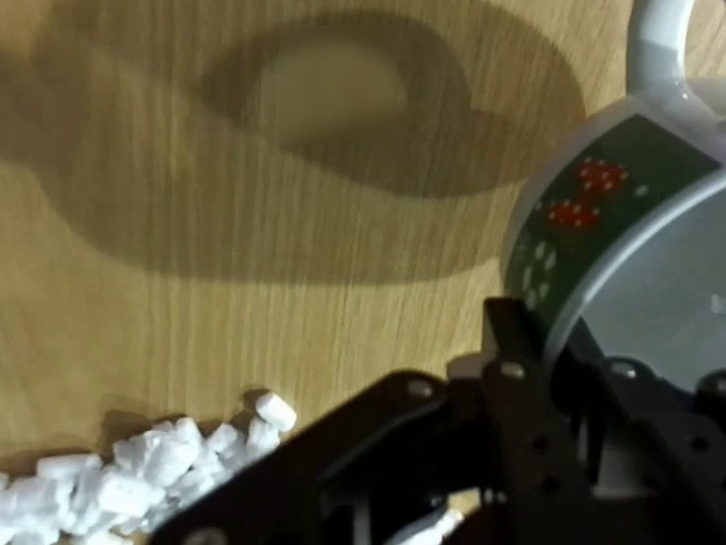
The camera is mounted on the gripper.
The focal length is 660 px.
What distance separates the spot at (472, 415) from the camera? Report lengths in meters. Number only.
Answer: 0.120
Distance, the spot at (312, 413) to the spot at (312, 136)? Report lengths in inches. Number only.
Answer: 5.4
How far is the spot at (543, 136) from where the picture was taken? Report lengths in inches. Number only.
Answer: 9.3
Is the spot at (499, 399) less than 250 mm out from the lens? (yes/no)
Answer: yes
